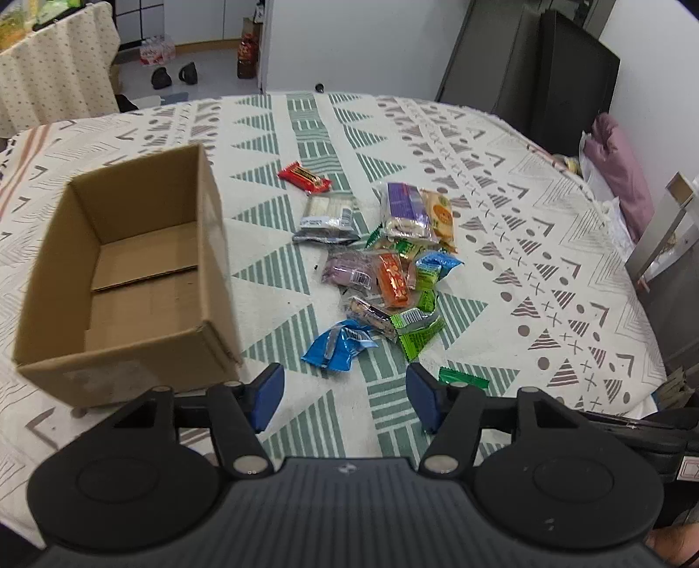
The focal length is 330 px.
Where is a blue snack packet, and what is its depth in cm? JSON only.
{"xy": [333, 350], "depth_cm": 25.3}
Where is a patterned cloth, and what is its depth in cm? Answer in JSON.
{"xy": [542, 306], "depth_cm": 34.4}
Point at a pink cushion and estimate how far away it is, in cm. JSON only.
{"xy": [607, 148], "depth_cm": 50.4}
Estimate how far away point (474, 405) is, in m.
0.086
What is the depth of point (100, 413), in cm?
19.9
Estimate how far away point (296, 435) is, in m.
0.232
